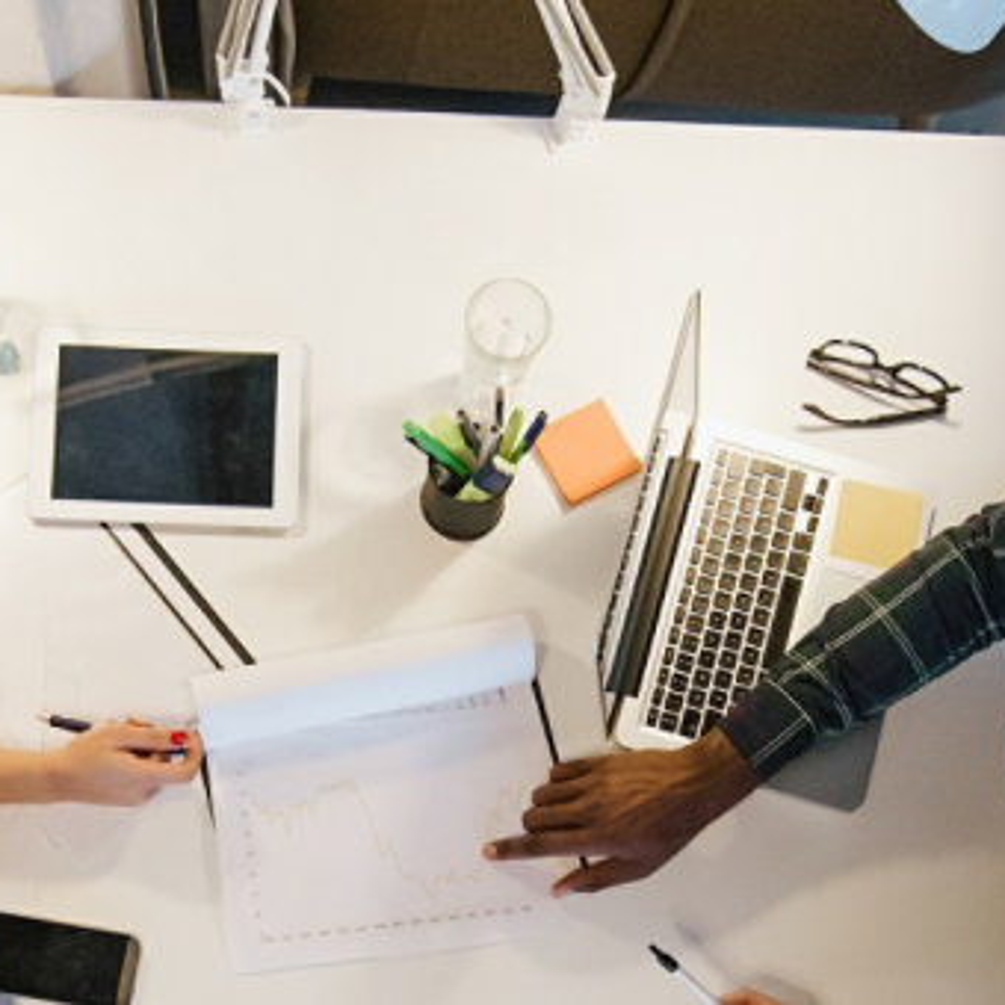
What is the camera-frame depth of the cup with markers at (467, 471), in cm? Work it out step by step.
Edges: (400, 427), (546, 426)
Actual size across the line of sight ≈ 11.6 cm
Apparent size = √((546 − 400)² + (427 − 426)²) = 146 px
Focal length ≈ 1950 px
Distance from the camera = focal length × actual size / apparent size = 1950 × 11.6 / 146 = 154.9 cm
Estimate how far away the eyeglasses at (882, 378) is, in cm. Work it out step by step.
Edges: (803, 407), (953, 407)
Actual size across the line of sight ≈ 12.9 cm
Apparent size = 953 − 803 = 150 px
Distance from the camera = focal length × actual size / apparent size = 1950 × 12.9 / 150 = 167.7 cm
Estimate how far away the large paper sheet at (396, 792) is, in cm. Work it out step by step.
Edges: (207, 808), (558, 755)
Actual size across the line of sight ≈ 28.1 cm
Apparent size = √((558 − 207)² + (808 − 755)²) = 355 px
Distance from the camera = focal length × actual size / apparent size = 1950 × 28.1 / 355 = 154.4 cm
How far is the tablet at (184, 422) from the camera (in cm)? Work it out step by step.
Edges: (33, 434), (303, 432)
Actual size across the line of sight ≈ 22.7 cm
Apparent size = √((303 − 33)² + (434 − 432)²) = 270 px
Distance from the camera = focal length × actual size / apparent size = 1950 × 22.7 / 270 = 163.9 cm
